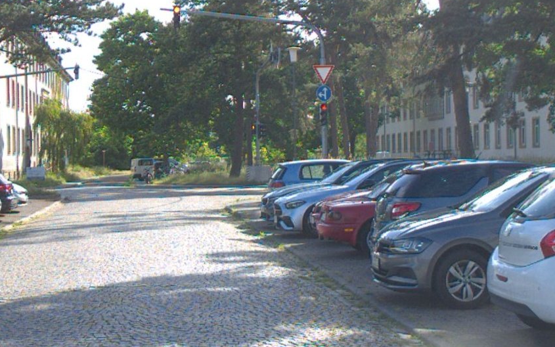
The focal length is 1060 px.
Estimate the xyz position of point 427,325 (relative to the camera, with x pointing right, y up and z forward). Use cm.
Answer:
(143, -138, 1036)

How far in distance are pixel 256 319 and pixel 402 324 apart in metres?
1.44

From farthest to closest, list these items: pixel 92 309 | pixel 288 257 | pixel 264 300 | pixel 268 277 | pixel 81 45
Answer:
pixel 81 45 > pixel 288 257 > pixel 268 277 > pixel 264 300 > pixel 92 309

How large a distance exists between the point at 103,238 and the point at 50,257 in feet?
13.9

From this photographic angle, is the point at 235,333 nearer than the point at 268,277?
Yes

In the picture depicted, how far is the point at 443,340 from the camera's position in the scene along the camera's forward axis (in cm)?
952

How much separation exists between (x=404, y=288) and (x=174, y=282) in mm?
3407

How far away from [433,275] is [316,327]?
1.87m

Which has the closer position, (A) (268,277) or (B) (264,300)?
(B) (264,300)

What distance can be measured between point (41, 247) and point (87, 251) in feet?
4.60

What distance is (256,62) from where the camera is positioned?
70510mm

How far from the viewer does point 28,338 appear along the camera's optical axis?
9174 millimetres

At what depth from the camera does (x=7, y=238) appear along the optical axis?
22.9 metres

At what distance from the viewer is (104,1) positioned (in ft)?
145

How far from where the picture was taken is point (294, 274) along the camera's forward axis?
1516cm

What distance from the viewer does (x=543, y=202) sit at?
9386 mm

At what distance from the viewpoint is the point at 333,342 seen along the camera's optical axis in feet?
30.4

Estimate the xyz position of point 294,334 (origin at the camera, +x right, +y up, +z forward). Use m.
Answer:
(0.14, -1.36, 9.56)

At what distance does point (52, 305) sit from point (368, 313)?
336 centimetres

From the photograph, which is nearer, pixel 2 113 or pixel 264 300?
pixel 264 300

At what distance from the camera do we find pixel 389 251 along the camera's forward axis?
39.4 feet

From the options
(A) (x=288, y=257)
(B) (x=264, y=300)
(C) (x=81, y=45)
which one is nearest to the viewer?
(B) (x=264, y=300)

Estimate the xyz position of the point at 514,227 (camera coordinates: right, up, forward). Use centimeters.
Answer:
(203, -44, 938)
